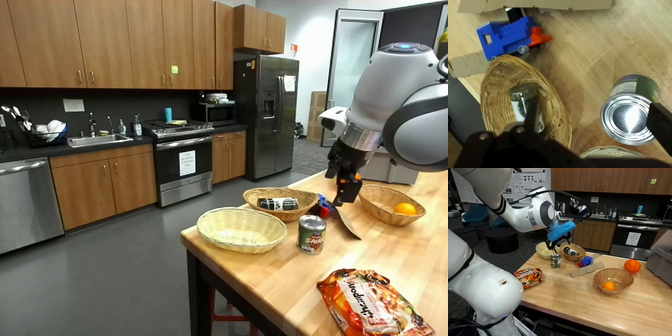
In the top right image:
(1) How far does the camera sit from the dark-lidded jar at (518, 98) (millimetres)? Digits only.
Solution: 317
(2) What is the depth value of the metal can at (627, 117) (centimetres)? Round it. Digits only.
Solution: 22
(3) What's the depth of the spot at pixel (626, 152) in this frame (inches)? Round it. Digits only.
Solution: 11
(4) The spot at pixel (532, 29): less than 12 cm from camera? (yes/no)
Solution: No
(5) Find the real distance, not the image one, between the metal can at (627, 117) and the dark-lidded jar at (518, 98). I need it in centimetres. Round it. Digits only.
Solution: 17
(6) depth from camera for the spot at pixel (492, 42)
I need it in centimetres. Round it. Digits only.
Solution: 30
